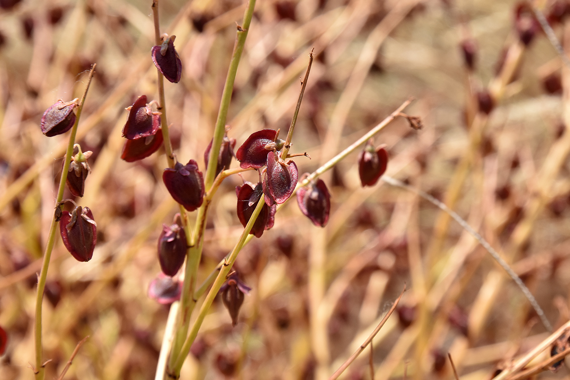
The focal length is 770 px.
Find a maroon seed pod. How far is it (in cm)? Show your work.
Pixel: (172, 247)
Edge pixels: (169, 275), (176, 214)
Size in pixels = √((176 - 169)² + (275 - 214)²) = 61 px
Physical size ≈ 1.2 cm
Depth = focal length × physical size / size in pixels = 770 × 1.2 / 61 = 15.1 cm
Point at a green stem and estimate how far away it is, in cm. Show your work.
Pixel: (52, 239)
Edge pixels: (36, 378), (93, 65)
Size in pixels = √((93 - 36)² + (378 - 65)²) = 318 px
Physical size ≈ 5.4 cm
Depth = focal length × physical size / size in pixels = 770 × 5.4 / 318 = 13.1 cm
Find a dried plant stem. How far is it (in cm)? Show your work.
Pixel: (215, 291)
Edge pixels: (172, 374), (261, 200)
Size in pixels = √((261 - 172)² + (374 - 200)²) = 195 px
Physical size ≈ 3.5 cm
Depth = focal length × physical size / size in pixels = 770 × 3.5 / 195 = 13.8 cm
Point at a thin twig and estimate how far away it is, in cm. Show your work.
Pixel: (481, 242)
Edge pixels: (383, 176), (551, 326)
Size in pixels = √((551 - 383)² + (326 - 176)²) = 225 px
Physical size ≈ 5.0 cm
Depth = focal length × physical size / size in pixels = 770 × 5.0 / 225 = 17.1 cm
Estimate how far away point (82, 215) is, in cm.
13.7
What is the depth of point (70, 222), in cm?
13.7
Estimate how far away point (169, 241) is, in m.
0.143
